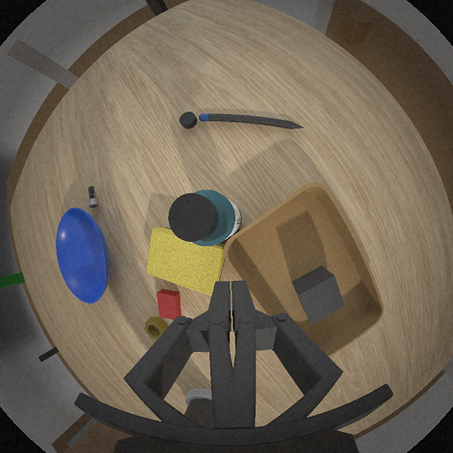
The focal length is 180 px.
* **the tray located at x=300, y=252 left/right of gripper:** right
* **finger alignment to the block located at x=318, y=294:** right: 9.0 centimetres, down: 3.9 centimetres
* **the cap left or right of hand:** left
* **fingertip-to-sponge located at x=184, y=261 distance:** 9.9 centimetres
* **axial distance tip to the block located at x=169, y=303:** 9.0 centimetres
* **end effector line-up move for the nut:** left: 11.7 centimetres, down: 14.8 centimetres
* **end effector tip to the pen distance:** 19.6 centimetres
* **Wrist-cam up/down from the tool axis toward the cap:** up
